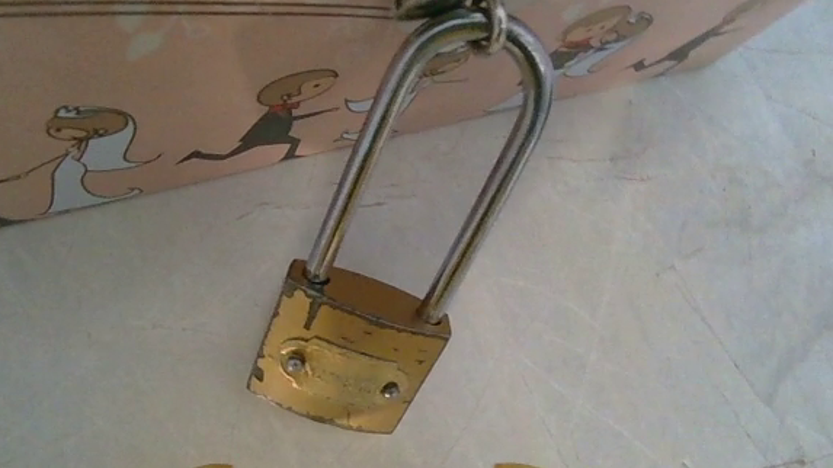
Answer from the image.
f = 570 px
Q1. More than 50 mm wide: is that true of the brass padlock?
A: Yes B: No
A1. B

Q2. Roughly how long would you say the brass padlock is?
A: 71 mm B: 46 mm
A2. A

Q3. Depth reading at the brass padlock?
A: 96 mm B: 194 mm
A3. A

